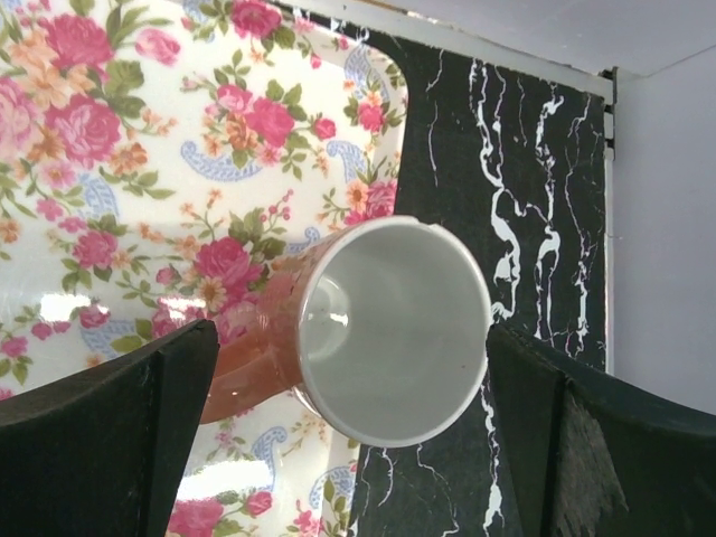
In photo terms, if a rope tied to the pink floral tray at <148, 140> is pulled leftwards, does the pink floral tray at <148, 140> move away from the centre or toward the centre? Away from the centre.
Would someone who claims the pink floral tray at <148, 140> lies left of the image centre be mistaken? No.
